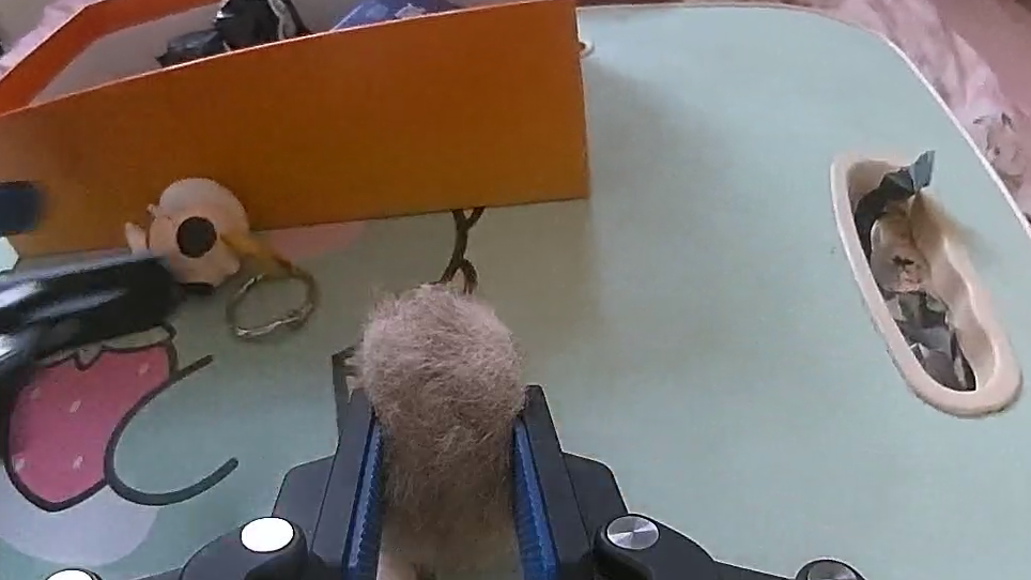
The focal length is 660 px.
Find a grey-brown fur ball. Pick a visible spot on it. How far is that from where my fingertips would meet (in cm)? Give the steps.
Where the fingertips would meet: at (448, 420), depth: about 12.9 cm
Grey-brown fur ball: at (441, 368), depth: about 10.9 cm
Forward = object depth - fingertip depth = 10.9 - 12.9 = -2.0 cm
Right of the fingertips: about -0.1 cm
Down from the fingertips: about -1.5 cm
Total distance = sqrt(forward^2 + right^2 + down^2) = sqrt((-2.0)^2 + (-0.1)^2 + (-1.5)^2) = 2.5 cm
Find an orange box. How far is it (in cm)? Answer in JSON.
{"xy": [464, 107], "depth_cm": 18.6}
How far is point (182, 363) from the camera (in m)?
0.184
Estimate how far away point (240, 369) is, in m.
0.178
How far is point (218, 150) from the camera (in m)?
0.201
